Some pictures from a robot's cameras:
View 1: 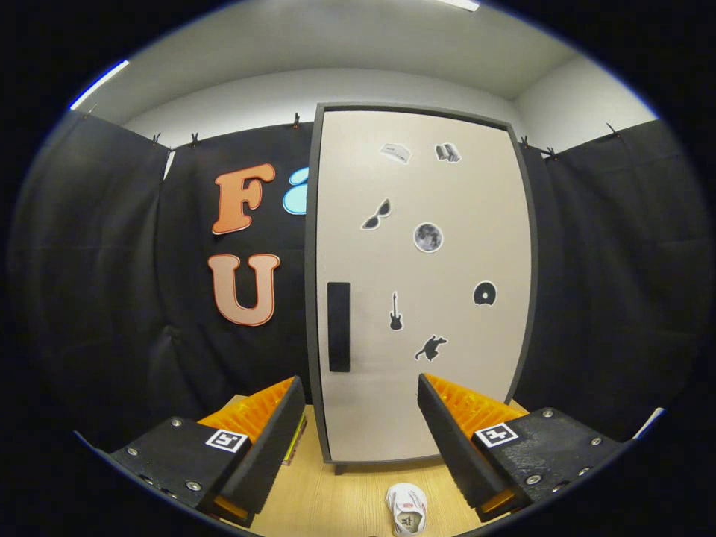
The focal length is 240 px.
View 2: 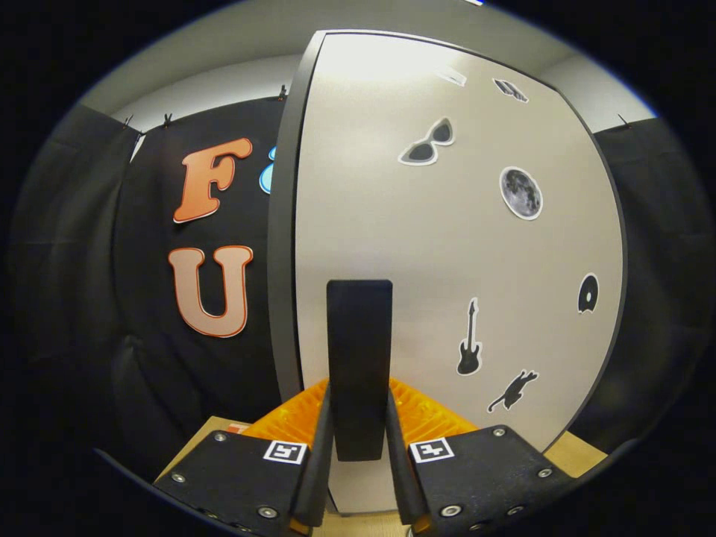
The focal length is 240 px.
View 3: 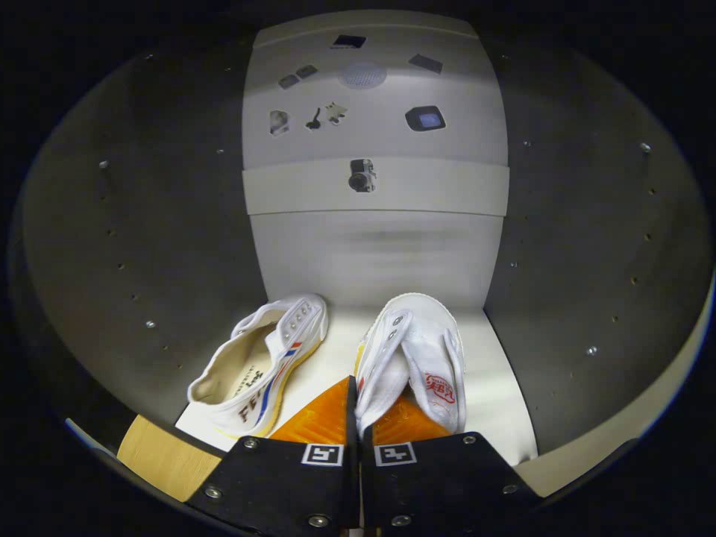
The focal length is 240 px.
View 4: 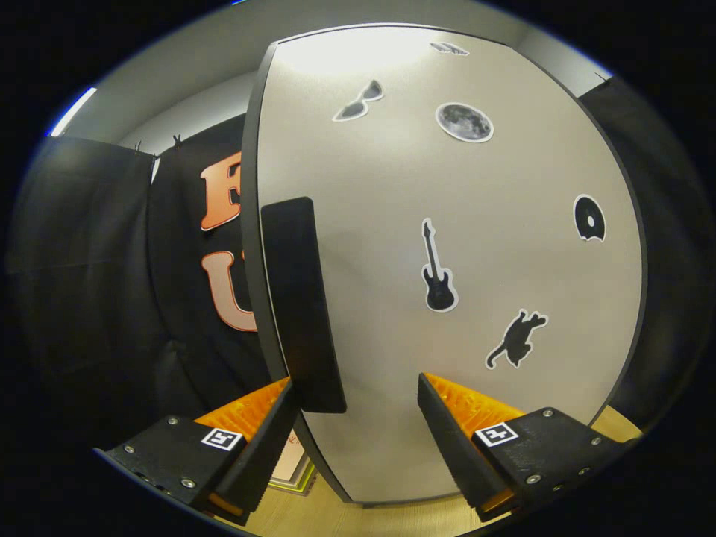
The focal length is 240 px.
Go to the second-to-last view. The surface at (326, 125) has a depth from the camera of 10.1 inches.
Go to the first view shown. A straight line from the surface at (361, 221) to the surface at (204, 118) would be 50.9 inches long.
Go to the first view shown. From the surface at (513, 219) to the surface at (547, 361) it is 38.0 inches.
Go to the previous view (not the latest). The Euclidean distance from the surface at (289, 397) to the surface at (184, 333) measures 5.3 inches.
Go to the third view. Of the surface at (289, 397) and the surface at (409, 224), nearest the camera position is the surface at (289, 397).
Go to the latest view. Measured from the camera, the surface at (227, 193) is 30.0 inches away.
